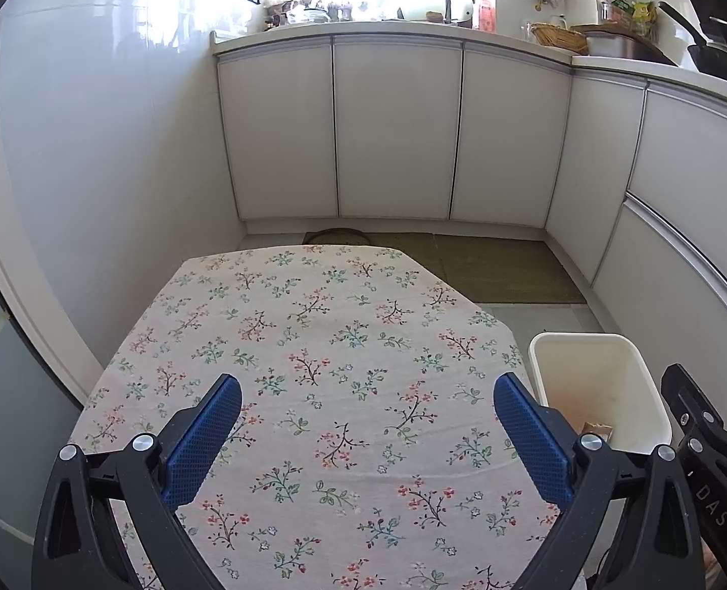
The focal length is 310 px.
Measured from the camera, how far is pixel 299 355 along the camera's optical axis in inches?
15.51

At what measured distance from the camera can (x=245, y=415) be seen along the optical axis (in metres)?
0.322

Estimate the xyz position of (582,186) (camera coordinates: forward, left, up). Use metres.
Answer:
(0.770, -0.698, 0.344)

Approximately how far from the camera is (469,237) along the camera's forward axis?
114.0 cm

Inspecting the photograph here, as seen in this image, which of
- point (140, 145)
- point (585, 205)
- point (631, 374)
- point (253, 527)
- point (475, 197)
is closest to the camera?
point (253, 527)

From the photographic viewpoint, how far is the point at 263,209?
3.598 ft

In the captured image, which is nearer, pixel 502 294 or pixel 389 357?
pixel 389 357

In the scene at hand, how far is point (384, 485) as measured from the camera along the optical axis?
0.261 meters

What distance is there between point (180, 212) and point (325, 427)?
738 mm

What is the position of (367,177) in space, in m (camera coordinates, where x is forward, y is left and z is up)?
(1.004, -0.011, 0.396)

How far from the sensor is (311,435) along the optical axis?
0.305m

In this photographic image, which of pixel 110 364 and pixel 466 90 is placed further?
pixel 466 90

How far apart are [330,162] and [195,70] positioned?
0.560 m

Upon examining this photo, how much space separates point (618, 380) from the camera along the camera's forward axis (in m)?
0.387

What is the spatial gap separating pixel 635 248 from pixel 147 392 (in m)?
1.026

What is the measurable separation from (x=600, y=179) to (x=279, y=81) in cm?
102.9

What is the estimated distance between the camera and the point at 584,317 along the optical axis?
2.599ft
